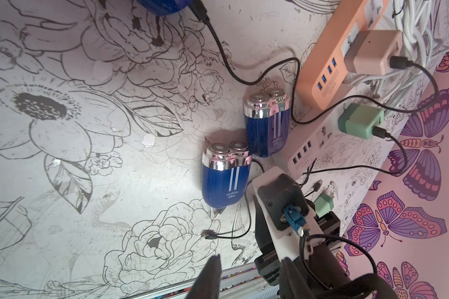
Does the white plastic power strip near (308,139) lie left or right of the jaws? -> right
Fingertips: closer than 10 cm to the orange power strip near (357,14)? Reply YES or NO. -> NO
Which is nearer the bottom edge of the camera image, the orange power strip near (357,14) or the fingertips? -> the fingertips
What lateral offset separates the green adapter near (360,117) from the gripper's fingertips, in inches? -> right by 6.2 in
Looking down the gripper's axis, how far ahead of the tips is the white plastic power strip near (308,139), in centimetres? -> 18.8 cm
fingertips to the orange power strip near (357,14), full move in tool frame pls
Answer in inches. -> right by 4.9 in, then up by 5.2 in, then forward by 8.3 in
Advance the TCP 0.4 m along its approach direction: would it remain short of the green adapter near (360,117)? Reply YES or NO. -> NO
